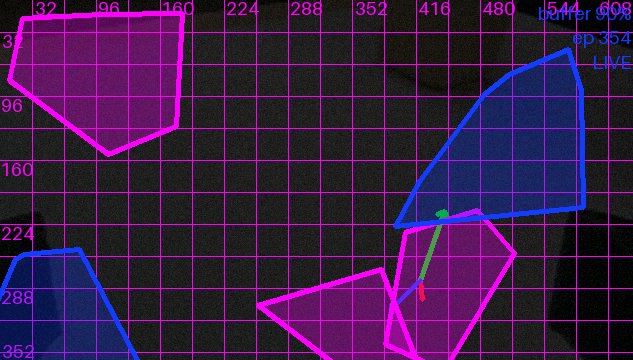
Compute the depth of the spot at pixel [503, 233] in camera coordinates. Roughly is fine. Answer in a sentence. The camera sees the spot at pixel [503, 233] at a depth of 299 mm.
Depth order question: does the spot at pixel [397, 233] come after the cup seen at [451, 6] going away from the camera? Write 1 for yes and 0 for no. 0
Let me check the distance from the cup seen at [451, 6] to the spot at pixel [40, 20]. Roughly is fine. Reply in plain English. Straight-line distance, the cup seen at [451, 6] to the spot at pixel [40, 20]: 1349 mm.
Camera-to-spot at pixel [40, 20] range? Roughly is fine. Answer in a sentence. The spot at pixel [40, 20] is at a depth of 1403 mm.
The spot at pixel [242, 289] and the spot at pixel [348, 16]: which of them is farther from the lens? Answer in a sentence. Between the spot at pixel [348, 16] and the spot at pixel [242, 289], the one that lies farther from the camera is the spot at pixel [348, 16].
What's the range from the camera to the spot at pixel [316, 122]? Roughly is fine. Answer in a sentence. From the lens, the spot at pixel [316, 122] is about 374 mm away.
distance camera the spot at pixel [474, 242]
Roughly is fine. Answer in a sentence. From the lens, the spot at pixel [474, 242] is about 288 mm away.
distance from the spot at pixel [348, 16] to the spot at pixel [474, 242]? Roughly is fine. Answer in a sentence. The segment joining the spot at pixel [348, 16] and the spot at pixel [474, 242] has a length of 366 mm.
